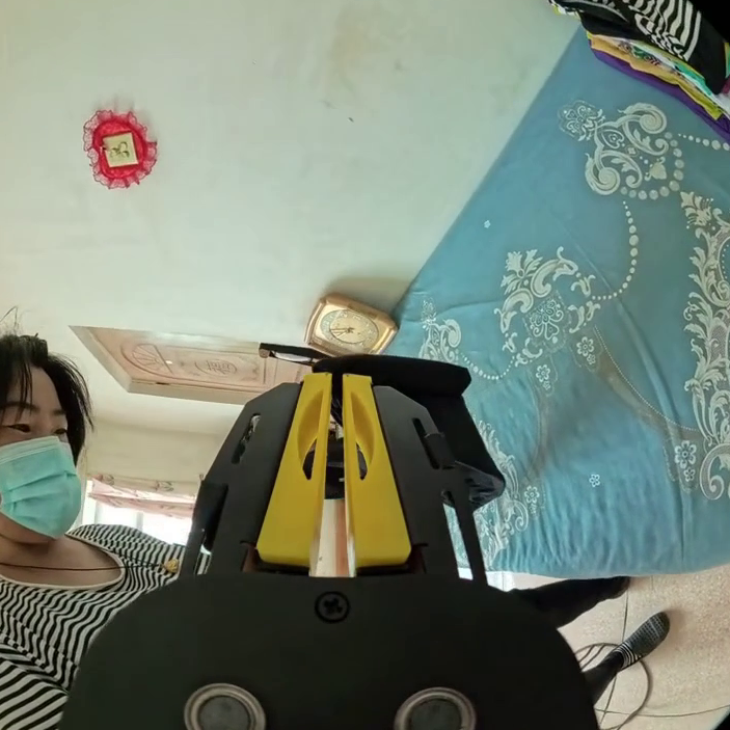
1. Depth-wise, which is further back, the spot at column 154, row 409 or the spot at column 154, row 312?
The spot at column 154, row 409
2. From the camera, how far is the spot at column 161, row 470?
2025 mm
3. depth of the spot at column 577, row 247
360 mm
4. need distance the spot at column 577, row 247 to the spot at column 166, row 441
2855 mm
5. The spot at column 431, row 244: less than 400 mm from camera? (yes/no)
No
6. Find the distance between the spot at column 279, row 543 and the camera.
56 mm
7. What is the distance between the spot at column 279, row 543 and the spot at column 161, row 470, measured point to point?
2765 mm
8. I'd like the distance from the camera to the spot at column 166, row 441.
2135 mm
